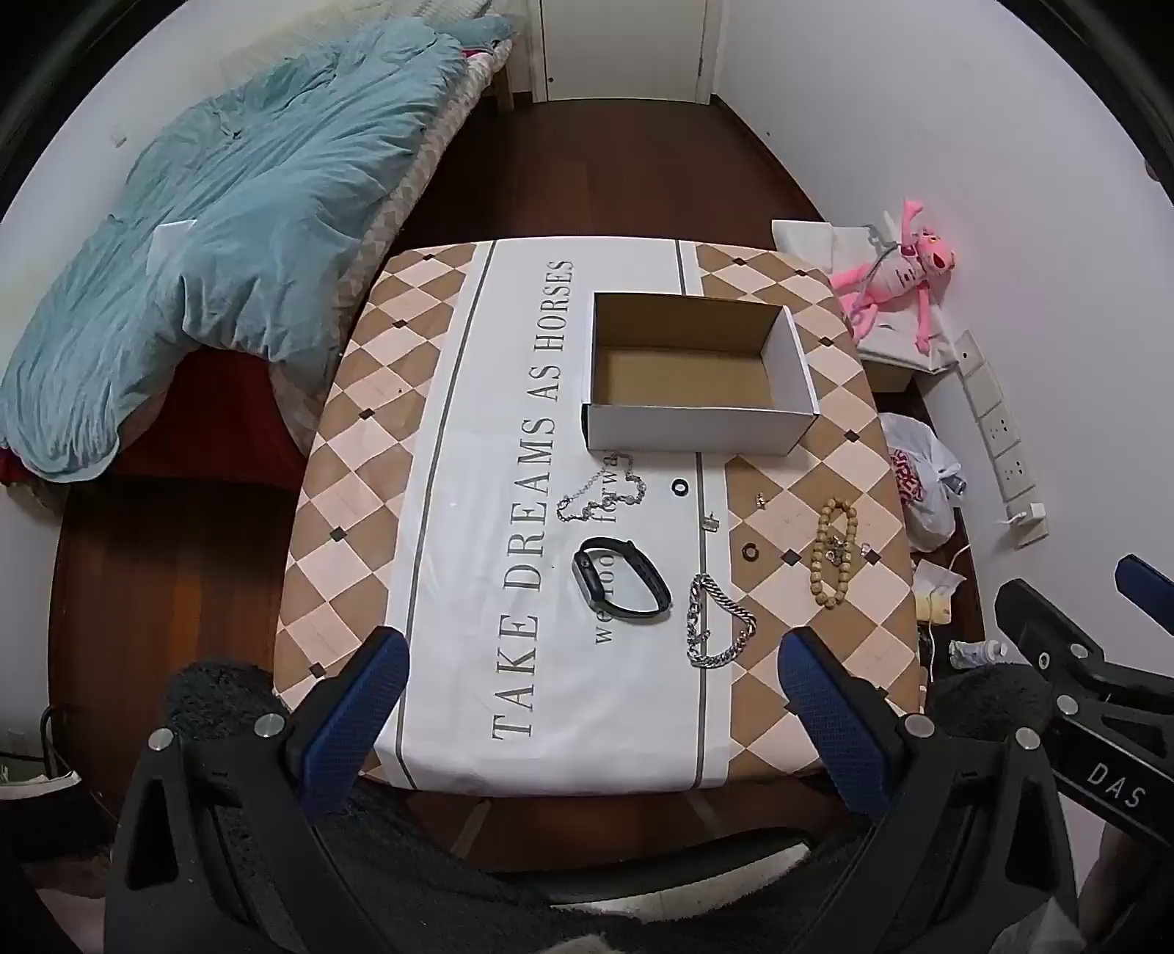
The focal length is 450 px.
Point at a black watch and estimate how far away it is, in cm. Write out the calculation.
Pixel: (585, 571)
Edge pixels: (585, 596), (652, 563)
Apparent size = √((652 - 585)² + (596 - 563)²) = 75 px
True size ≈ 5.7 cm
Depth = focal length × true size / apparent size = 450 × 5.7 / 75 = 34.2 cm
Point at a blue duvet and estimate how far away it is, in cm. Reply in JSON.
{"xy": [323, 177], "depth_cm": 39.7}
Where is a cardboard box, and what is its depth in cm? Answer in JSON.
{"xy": [687, 372], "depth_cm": 40.8}
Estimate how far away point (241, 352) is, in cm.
40.3
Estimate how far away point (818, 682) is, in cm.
8.6
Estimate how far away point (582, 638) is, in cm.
32.2
